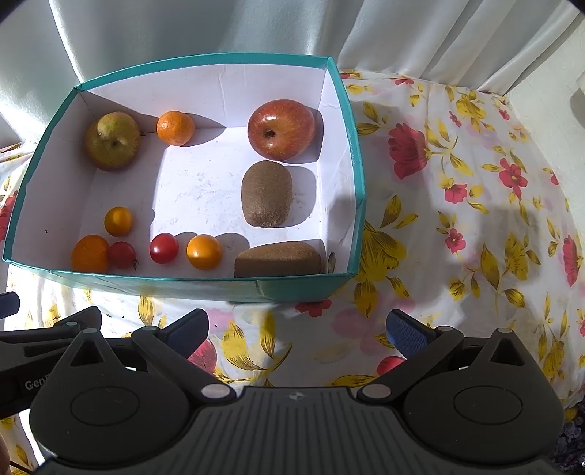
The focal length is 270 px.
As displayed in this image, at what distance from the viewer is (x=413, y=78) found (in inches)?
13.97

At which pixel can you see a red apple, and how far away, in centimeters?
(280, 130), 24.0 centimeters

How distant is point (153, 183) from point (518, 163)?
1.775 feet

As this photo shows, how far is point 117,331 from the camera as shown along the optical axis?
0.720 feet

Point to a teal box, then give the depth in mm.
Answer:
[176, 283], 147 mm

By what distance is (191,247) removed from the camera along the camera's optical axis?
226 millimetres

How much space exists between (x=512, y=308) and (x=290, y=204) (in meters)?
0.300

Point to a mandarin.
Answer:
[174,128]

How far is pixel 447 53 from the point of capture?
0.292 metres

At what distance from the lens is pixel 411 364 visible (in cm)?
6.6

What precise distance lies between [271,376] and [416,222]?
0.215 metres

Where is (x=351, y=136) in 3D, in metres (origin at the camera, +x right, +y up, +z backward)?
(0.040, 0.079, -0.181)

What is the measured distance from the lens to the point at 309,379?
0.223 metres

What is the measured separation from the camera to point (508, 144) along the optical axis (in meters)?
0.341

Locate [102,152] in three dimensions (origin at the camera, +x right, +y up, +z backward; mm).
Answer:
(-209, 102, -228)

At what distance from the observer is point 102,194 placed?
10.24 inches

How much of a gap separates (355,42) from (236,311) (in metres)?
0.361

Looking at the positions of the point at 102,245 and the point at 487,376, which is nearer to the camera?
the point at 487,376

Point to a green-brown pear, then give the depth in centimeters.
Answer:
(112, 141), 22.9 centimeters

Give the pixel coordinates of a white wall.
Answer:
(548, 121)

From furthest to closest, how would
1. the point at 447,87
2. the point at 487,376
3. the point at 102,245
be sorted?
1. the point at 447,87
2. the point at 102,245
3. the point at 487,376

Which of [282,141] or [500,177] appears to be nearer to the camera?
[282,141]
